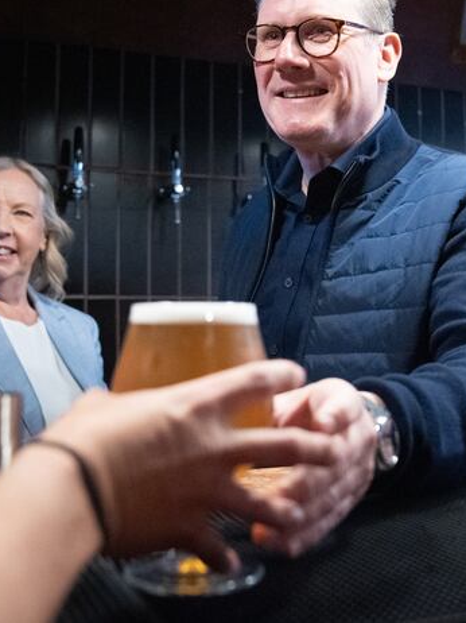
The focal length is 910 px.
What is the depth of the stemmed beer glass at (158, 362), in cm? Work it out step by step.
Opposite edges: (191, 300), (191, 597)
Physical size ~ 26.0 cm
Size in the image = 597 - 300 = 297 px
Depth = focal length * physical size / size in the image = 910 * 26.0 / 297 = 79.7 cm
